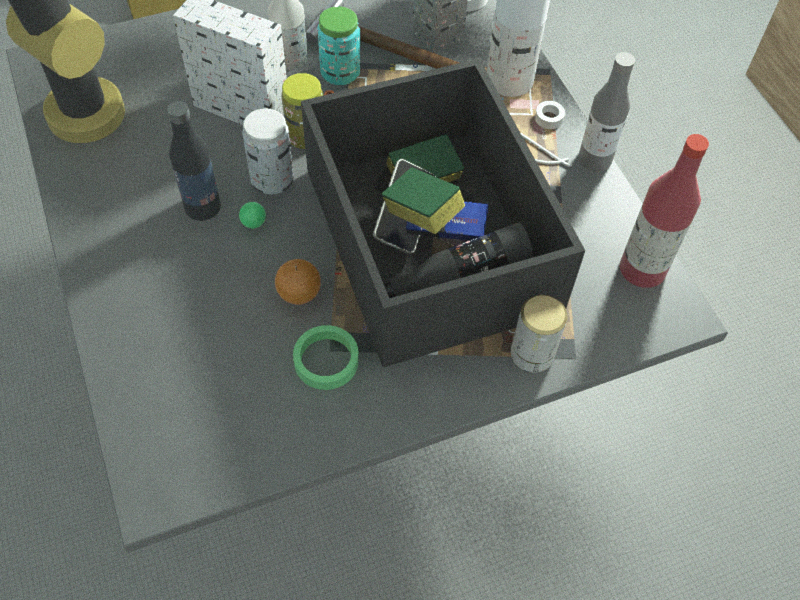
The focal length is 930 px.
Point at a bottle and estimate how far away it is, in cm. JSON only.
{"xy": [607, 117], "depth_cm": 150.0}
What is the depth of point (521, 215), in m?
1.486
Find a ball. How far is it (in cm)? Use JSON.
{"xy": [252, 215], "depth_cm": 149.7}
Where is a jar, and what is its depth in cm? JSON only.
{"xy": [339, 45], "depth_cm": 161.8}
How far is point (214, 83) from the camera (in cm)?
159.0
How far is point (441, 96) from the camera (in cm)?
153.5
